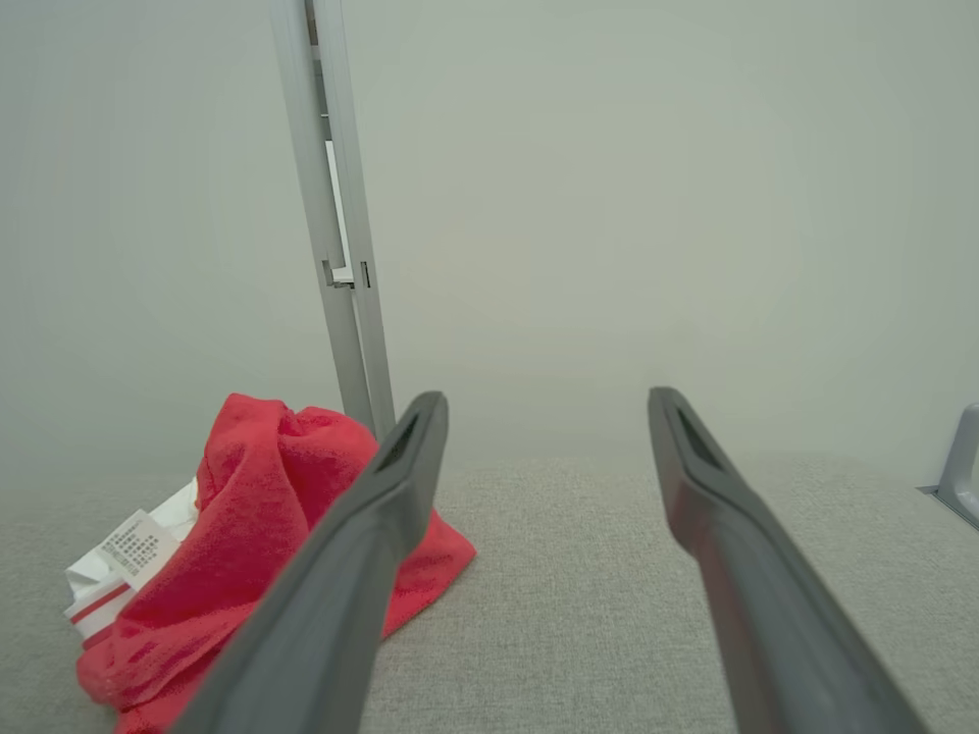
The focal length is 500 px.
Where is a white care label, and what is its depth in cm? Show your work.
Position in the image: (138, 546)
Edges: (118, 527), (159, 570)
Apparent size = sqrt((159 - 118)^2 + (570 - 527)^2) = 59 px
Real size ≈ 2.8 cm
Depth = focal length * real size / apparent size = 500 * 2.8 / 59 = 23.7 cm
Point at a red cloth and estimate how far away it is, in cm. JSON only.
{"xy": [288, 457], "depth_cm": 24.4}
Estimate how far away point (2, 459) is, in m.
0.740
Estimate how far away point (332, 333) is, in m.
0.705
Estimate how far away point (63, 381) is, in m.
0.705
